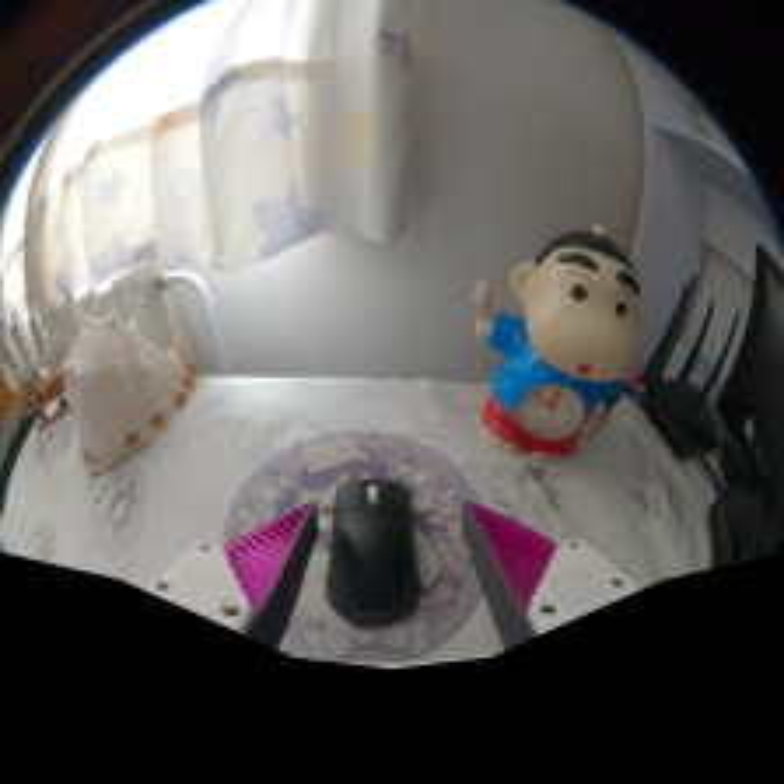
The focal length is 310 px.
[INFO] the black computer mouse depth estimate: 7 in
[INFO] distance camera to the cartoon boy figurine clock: 8 in
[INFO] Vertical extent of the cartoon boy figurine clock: 8 in
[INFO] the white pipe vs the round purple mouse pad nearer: The round purple mouse pad
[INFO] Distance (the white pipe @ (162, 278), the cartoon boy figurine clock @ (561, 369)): 25 in
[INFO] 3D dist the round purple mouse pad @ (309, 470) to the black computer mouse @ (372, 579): 5 in
